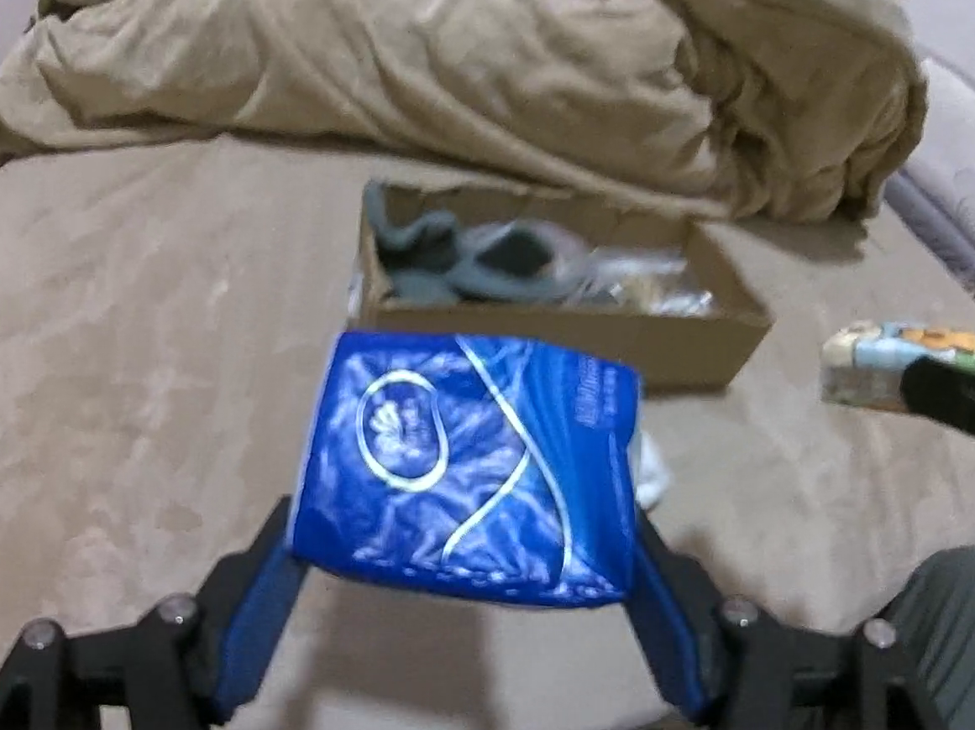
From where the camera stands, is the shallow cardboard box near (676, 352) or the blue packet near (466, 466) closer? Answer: Going with the blue packet.
